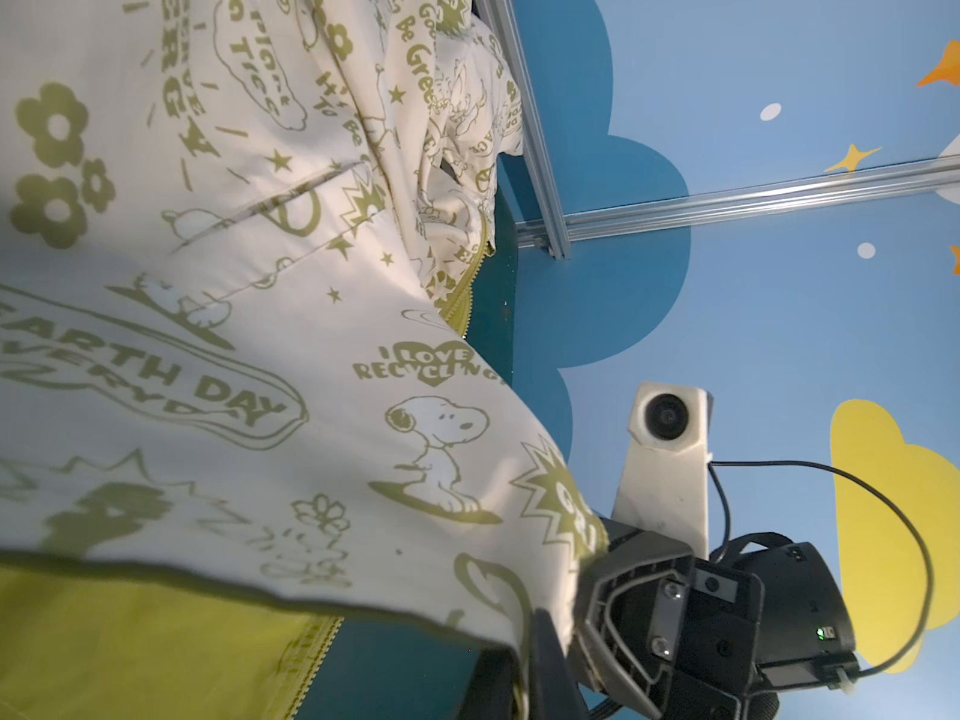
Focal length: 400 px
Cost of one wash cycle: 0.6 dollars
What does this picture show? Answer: A robot gripper with a small camera mounted on it holds up a white garment with green cartoon prints, in front of a blue wall decorated with clouds and stars.
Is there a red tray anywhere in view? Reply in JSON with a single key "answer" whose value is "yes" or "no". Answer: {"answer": "no"}
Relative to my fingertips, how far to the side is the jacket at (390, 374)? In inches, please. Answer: Left 2.0 in
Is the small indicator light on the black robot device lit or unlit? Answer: Lit, glowing green
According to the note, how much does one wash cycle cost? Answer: One wash cycle costs 0.6 dollars.
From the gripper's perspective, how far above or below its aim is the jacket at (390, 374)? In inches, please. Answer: Up 0.9 in
